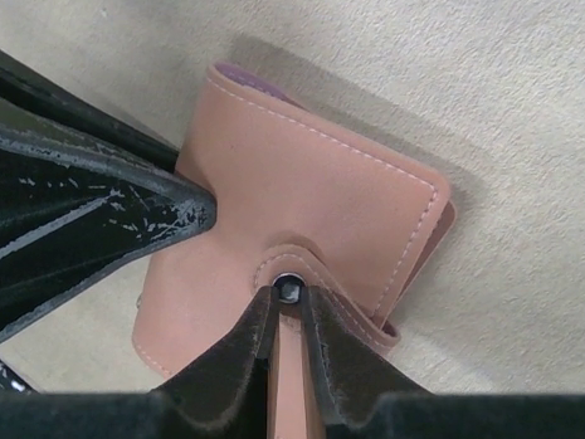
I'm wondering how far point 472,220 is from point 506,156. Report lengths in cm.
1.9 cm
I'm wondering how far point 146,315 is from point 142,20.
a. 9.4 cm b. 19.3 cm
a.
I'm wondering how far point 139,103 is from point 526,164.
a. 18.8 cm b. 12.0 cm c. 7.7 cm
b.
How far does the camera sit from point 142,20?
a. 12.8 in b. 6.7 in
b.
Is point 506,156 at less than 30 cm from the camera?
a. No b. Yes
b.
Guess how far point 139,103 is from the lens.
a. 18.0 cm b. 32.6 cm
a.
